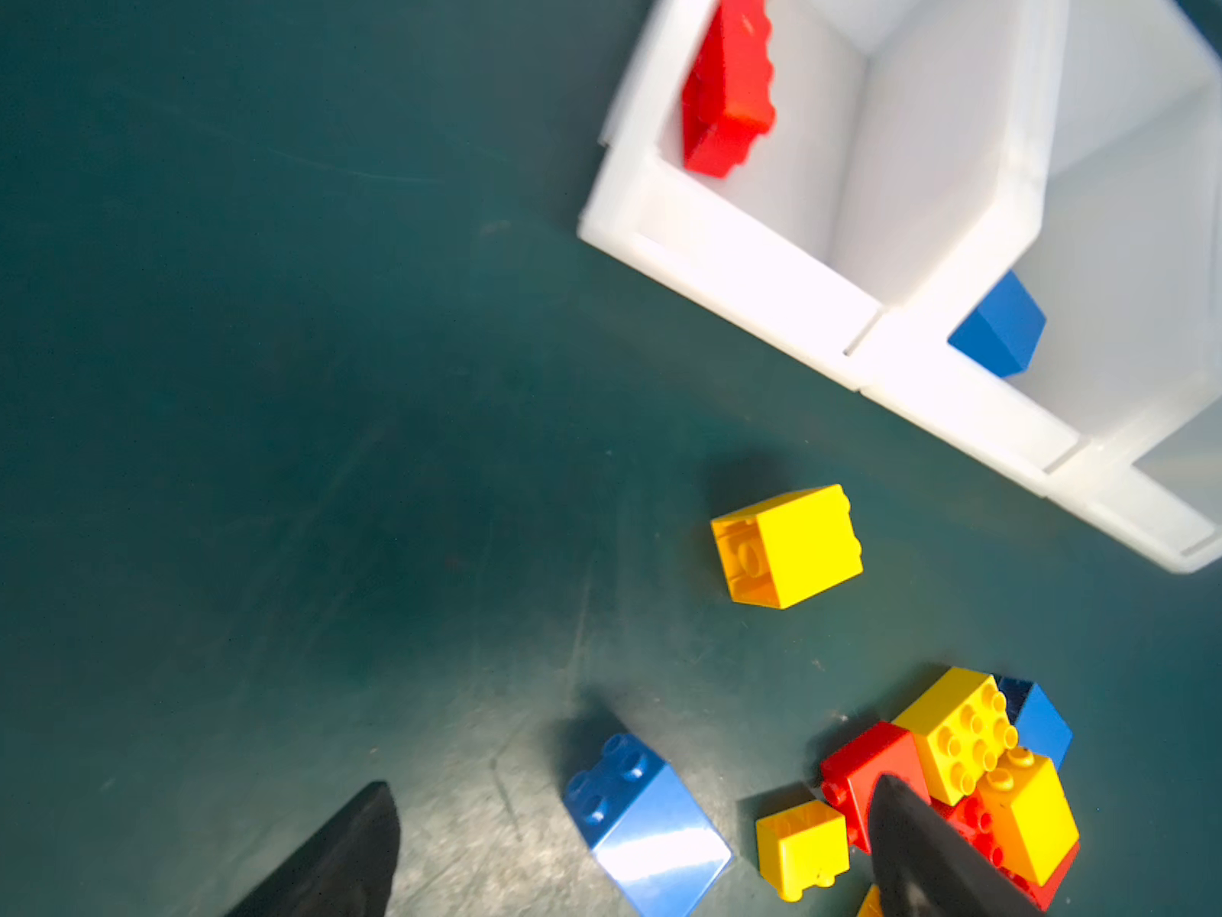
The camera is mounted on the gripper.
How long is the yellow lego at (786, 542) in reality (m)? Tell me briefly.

I'd say 0.049 m.

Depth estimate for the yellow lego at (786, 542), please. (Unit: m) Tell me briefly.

Depth: 0.180 m.

